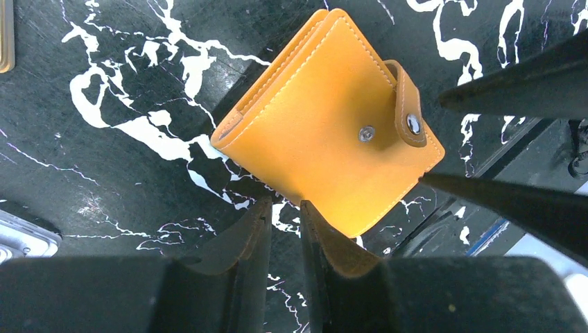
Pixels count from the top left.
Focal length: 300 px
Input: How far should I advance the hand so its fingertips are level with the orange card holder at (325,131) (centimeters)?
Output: Roughly 1.6 centimeters ahead of the tips.
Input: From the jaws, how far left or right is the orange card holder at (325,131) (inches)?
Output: Something like 0.7 inches right.
